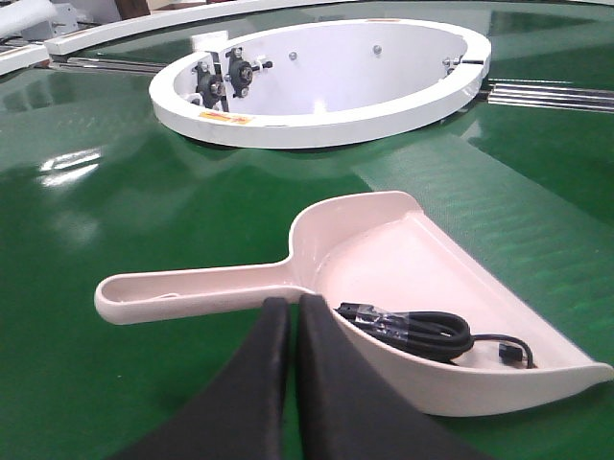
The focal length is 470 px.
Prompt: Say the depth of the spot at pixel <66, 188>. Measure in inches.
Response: 23.7 inches or so.

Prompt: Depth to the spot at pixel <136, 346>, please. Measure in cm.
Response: Estimated at 36.1 centimeters.

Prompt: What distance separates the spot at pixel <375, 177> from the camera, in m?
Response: The depth is 0.545 meters.

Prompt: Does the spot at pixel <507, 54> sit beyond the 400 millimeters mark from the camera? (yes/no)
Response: yes

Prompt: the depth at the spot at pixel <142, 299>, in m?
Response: I'd estimate 0.284 meters.

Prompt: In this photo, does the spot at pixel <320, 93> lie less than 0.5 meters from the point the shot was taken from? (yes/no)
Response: no

